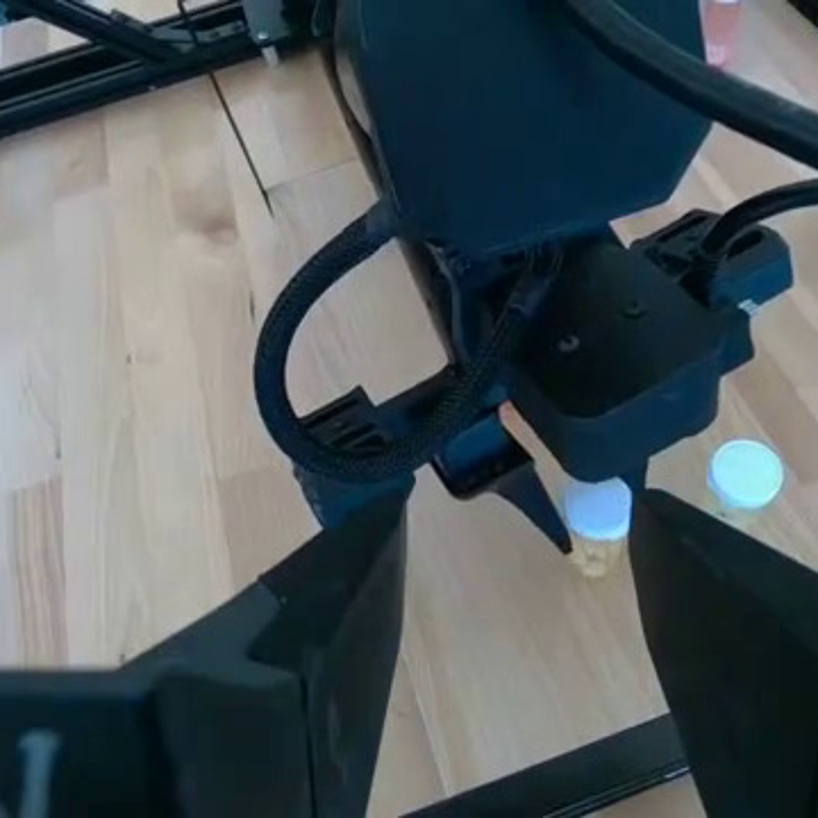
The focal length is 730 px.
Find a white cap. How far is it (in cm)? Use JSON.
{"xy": [748, 473], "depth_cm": 28.2}
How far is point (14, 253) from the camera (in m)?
0.565
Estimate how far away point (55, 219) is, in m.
0.580
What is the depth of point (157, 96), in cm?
65.0
